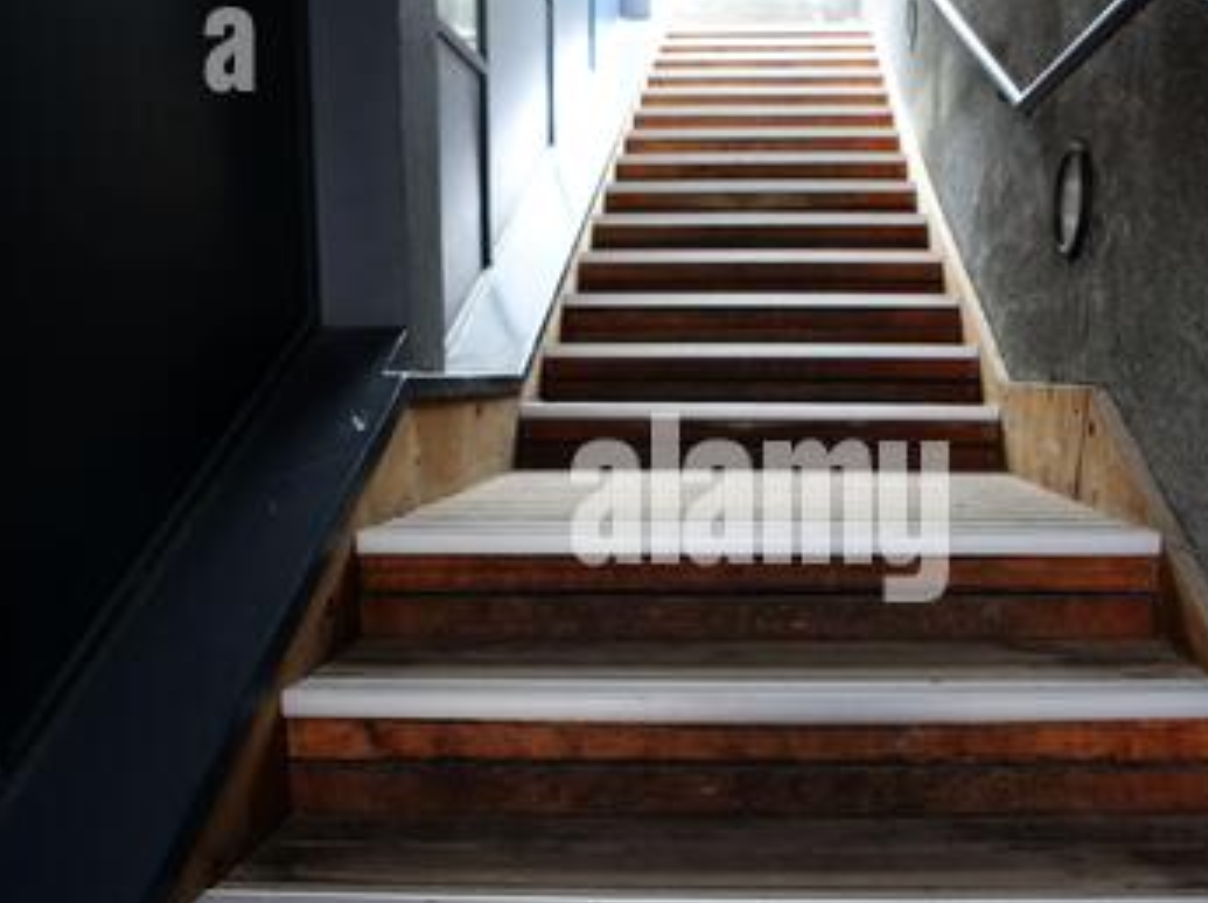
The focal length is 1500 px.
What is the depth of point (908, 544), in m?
2.055
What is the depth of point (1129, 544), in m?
2.050
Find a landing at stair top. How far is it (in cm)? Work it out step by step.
Position in the image: (807, 509)
Endpoints: (358, 537), (1157, 537)
Apparent span = 1157 - 358 = 799 px
Real span ≈ 117.8 cm
Distance from the camera = focal length × real span / apparent span = 1500 × 117.8 / 799 = 221.2 cm
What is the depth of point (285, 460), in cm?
202.5
